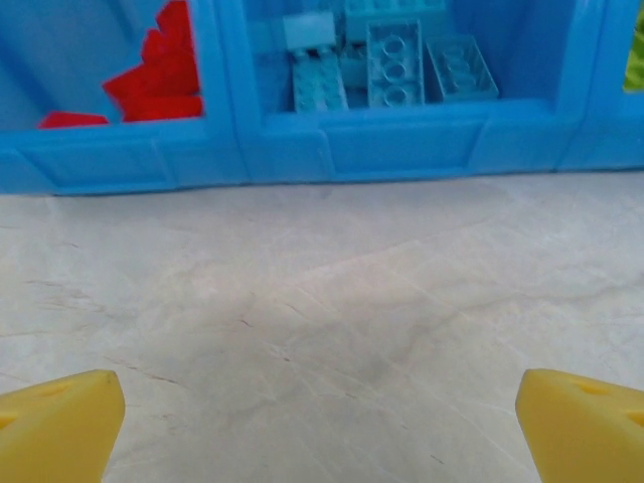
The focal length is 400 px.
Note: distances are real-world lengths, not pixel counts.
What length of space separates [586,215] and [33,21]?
34.0cm

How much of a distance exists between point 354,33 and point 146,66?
0.150 m

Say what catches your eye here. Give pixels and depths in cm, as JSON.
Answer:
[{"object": "light blue legos", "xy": [392, 60], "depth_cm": 23.3}, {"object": "red legos", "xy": [162, 65], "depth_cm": 28.7}]

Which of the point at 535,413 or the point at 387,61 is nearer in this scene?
the point at 535,413

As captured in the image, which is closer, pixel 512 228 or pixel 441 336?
pixel 441 336

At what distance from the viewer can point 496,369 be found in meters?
0.164

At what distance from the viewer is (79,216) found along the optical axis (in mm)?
239

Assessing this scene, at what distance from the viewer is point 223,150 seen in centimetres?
19.0

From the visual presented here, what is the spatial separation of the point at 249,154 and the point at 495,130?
0.115 meters

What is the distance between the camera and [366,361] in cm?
17.1

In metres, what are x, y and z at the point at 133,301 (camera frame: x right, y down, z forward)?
(-0.093, 0.030, 0.201)

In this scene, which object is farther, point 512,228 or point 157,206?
point 157,206

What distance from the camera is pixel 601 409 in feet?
0.227

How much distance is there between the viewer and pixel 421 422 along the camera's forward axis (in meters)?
0.155

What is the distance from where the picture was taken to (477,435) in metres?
0.151

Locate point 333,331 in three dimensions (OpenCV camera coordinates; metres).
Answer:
(0.008, 0.041, 0.181)

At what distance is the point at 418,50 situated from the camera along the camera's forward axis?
23.5 centimetres

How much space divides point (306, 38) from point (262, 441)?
229 mm
